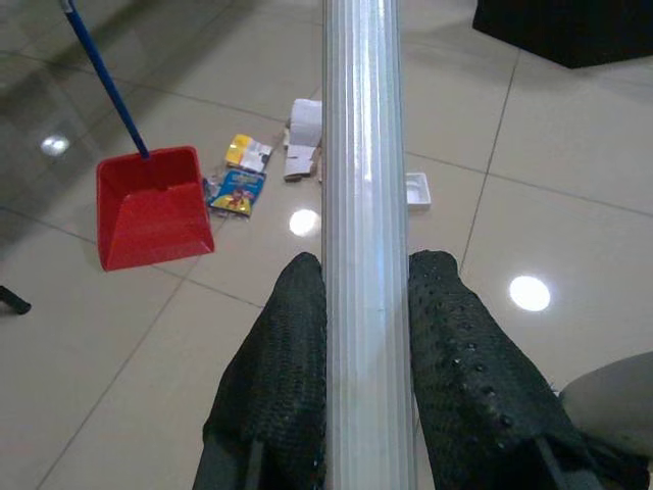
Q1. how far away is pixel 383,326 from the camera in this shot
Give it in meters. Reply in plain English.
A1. The estimated depth of pixel 383,326 from the camera is 0.082 meters.

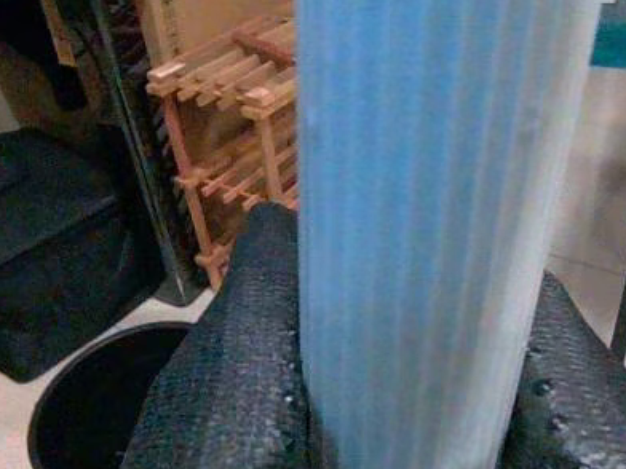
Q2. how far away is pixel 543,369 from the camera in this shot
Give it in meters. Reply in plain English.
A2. The estimated depth of pixel 543,369 from the camera is 0.065 meters.

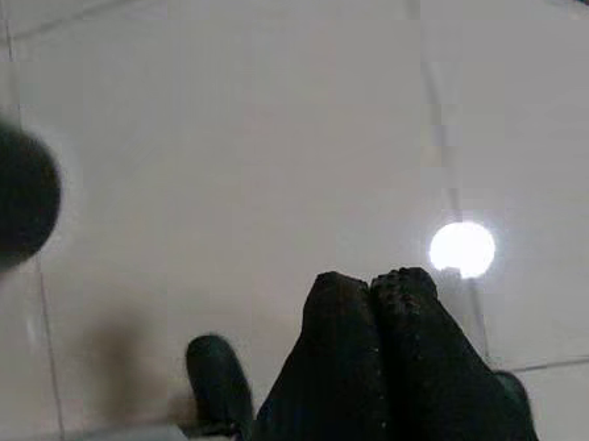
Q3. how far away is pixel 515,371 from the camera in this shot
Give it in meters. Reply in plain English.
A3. The estimated depth of pixel 515,371 from the camera is 0.569 meters.

